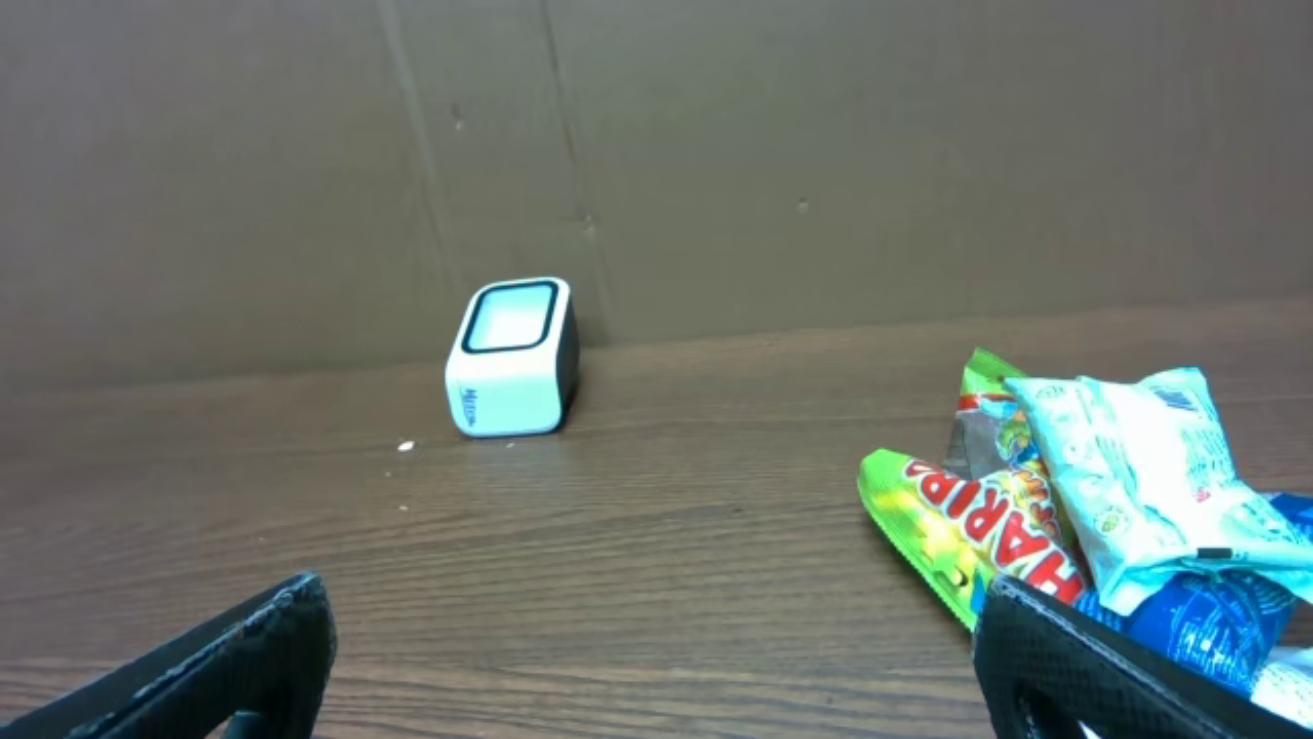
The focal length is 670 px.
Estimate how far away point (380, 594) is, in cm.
38.0
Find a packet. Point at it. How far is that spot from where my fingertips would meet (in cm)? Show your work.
Where the fingertips would meet: at (648, 611), depth ≈ 9.5 cm
Packet: at (1164, 512), depth ≈ 24.3 cm
Ahead = object depth - fingertip depth = 24.3 - 9.5 = 14.8 cm
Right of the fingertips ≈ 19.0 cm
Down from the fingertips ≈ 1.9 cm
Total distance = √(ahead² + right² + down²) = √(14.8² + 19.0² + 1.9²) = 24.2 cm
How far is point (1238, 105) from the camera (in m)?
0.490
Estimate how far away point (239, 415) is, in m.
0.642
